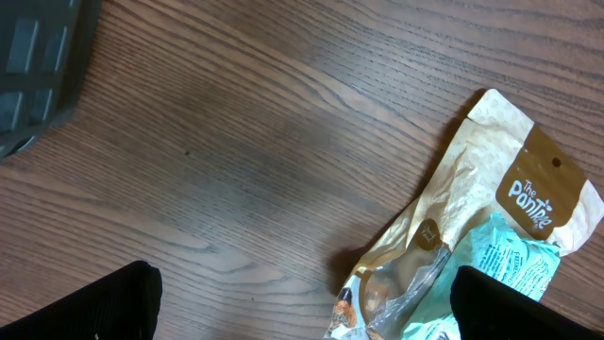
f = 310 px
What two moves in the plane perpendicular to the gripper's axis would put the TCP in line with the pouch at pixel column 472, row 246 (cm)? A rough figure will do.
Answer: 11 cm to the right, 6 cm down
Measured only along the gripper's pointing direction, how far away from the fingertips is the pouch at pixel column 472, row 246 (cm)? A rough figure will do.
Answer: 9 cm
